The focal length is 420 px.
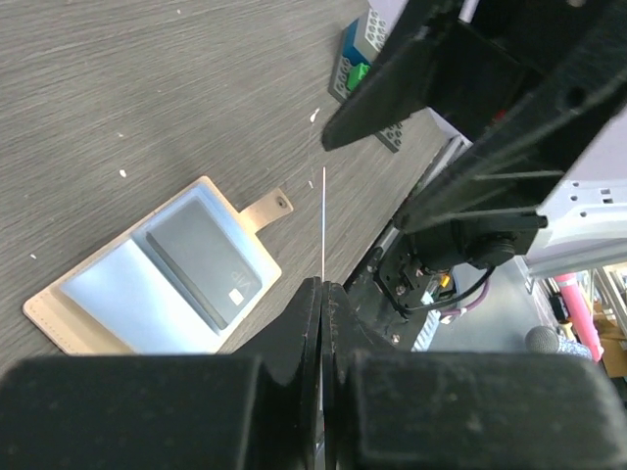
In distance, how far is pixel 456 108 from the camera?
0.225m

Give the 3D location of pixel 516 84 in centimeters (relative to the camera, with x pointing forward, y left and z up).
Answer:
(19.4, -9.5, 7.0)

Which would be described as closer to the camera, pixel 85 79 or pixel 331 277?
pixel 85 79

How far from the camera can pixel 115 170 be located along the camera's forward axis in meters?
0.293

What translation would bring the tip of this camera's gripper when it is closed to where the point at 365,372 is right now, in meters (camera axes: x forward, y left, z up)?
(-0.116, -0.003, 0.008)

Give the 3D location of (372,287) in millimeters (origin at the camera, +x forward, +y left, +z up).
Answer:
(449, -63, -56)

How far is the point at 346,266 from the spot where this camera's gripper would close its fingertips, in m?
0.283

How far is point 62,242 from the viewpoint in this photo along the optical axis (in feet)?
0.845

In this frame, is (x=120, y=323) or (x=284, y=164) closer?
(x=120, y=323)

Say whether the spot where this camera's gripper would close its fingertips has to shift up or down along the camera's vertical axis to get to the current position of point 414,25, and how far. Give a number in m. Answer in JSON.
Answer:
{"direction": "up", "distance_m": 0.113}

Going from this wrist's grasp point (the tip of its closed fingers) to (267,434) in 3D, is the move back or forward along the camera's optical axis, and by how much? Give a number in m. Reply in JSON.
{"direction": "back", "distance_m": 0.105}

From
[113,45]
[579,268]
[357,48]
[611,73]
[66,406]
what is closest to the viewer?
[66,406]

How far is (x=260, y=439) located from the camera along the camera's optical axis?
4.0 centimetres

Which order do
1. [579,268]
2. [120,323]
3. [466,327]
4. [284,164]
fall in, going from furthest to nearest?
[579,268] > [466,327] > [284,164] > [120,323]

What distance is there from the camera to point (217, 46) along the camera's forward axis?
1.294ft

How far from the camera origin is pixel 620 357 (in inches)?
58.60

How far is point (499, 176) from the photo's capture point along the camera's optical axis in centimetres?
17.6

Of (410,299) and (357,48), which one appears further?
(357,48)

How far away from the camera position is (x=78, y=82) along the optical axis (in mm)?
293

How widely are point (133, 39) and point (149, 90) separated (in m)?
0.043

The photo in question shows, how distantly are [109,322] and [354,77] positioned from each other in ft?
1.284

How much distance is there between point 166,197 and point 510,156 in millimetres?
239

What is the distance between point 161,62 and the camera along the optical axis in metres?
0.346

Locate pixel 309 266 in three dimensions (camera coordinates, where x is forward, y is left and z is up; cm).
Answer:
(39.5, 0.4, -3.0)

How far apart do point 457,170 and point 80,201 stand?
0.230 metres

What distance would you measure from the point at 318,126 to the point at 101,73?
0.225m

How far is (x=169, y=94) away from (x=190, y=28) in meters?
0.079
